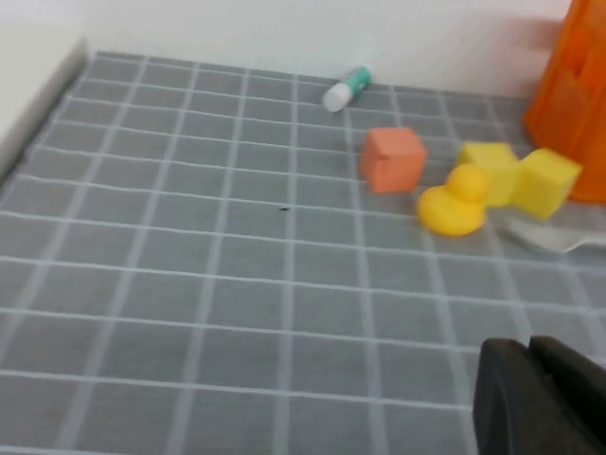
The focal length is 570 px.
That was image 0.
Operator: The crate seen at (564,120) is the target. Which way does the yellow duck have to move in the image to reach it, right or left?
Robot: Right.
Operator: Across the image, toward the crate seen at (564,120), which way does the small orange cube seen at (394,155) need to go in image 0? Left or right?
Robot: Right.
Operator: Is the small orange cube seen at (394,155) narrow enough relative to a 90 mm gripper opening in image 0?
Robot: Yes.
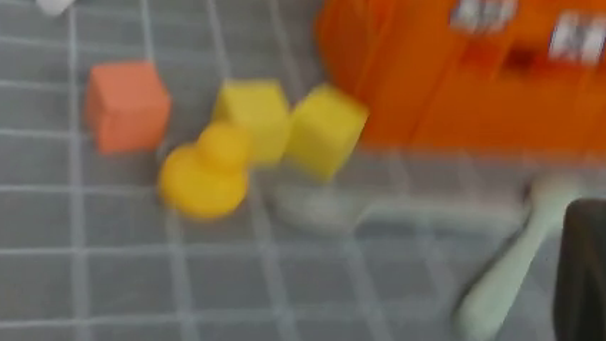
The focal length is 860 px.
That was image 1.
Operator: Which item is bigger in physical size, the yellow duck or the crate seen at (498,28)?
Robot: The crate.
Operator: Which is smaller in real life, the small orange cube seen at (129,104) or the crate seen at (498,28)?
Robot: The small orange cube.
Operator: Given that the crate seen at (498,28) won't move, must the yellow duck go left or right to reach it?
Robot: Right.
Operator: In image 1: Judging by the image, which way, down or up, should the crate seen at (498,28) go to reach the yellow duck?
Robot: Down.
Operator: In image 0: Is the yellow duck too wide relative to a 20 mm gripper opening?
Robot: Yes.
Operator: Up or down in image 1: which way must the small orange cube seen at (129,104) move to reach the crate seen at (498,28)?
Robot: Up.
